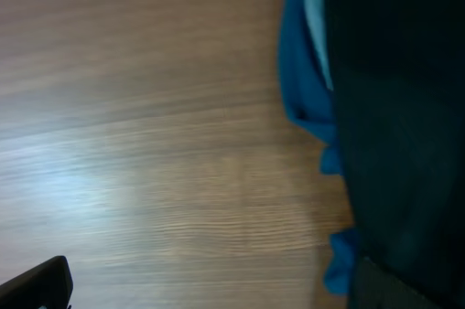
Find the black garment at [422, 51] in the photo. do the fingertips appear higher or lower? lower
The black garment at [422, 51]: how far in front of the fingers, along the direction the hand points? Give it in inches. approximately 5.4 inches
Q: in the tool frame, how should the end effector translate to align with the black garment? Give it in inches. 5.3 inches right, 2.3 inches up
